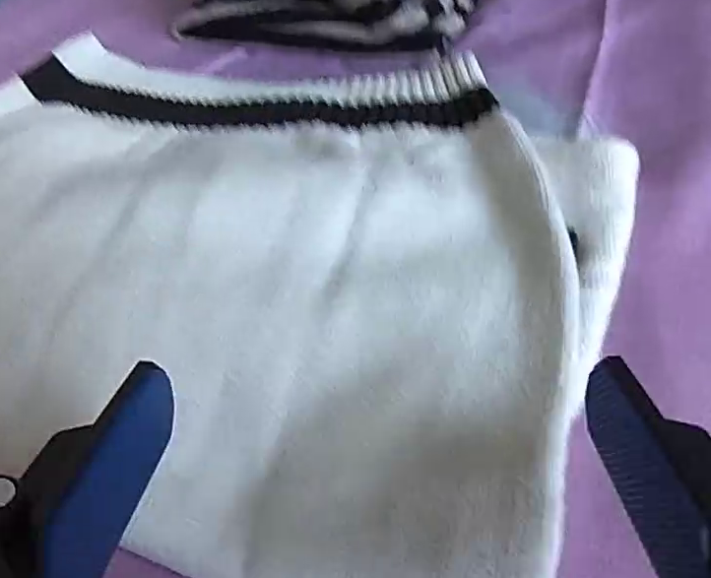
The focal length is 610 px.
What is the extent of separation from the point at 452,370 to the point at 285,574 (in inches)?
2.75

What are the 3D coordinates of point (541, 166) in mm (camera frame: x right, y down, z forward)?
(66, -42, 204)

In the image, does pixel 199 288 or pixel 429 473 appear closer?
pixel 429 473

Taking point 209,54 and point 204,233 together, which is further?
point 209,54

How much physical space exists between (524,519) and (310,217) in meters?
0.118

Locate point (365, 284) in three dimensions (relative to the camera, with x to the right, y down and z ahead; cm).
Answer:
(0.3, -0.1, 18.4)

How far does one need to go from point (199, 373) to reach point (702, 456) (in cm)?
13.2

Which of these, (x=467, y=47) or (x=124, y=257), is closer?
(x=124, y=257)

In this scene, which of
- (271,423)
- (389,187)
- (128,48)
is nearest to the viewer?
(271,423)

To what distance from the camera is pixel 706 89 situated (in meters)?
0.290

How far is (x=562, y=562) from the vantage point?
0.132 meters

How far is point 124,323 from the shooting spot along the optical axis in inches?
7.05

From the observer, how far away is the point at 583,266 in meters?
0.196

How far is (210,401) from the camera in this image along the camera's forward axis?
0.543 feet

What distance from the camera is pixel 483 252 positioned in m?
0.186

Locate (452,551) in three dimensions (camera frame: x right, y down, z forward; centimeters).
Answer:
(2.1, 6.1, 13.0)

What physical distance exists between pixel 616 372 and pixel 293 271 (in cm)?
11.0

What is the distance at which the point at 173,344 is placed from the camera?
175mm

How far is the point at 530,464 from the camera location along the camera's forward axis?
0.138 m

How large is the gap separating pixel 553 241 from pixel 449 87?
122mm

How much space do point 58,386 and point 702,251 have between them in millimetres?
229

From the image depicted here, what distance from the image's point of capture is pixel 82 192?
0.228 m

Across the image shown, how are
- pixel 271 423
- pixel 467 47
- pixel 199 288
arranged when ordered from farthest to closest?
pixel 467 47 → pixel 199 288 → pixel 271 423
